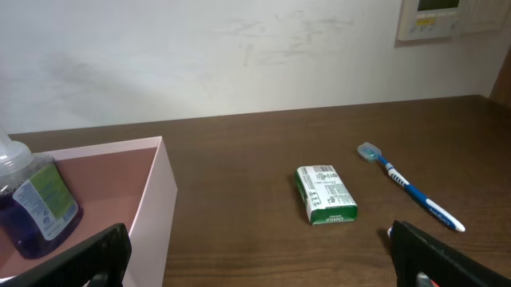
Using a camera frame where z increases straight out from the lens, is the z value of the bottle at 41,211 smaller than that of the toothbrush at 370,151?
yes
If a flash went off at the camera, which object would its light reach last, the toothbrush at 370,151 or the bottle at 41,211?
the toothbrush
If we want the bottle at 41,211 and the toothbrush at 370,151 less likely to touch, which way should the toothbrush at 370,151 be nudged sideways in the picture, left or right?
right
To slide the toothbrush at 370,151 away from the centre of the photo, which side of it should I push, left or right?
left
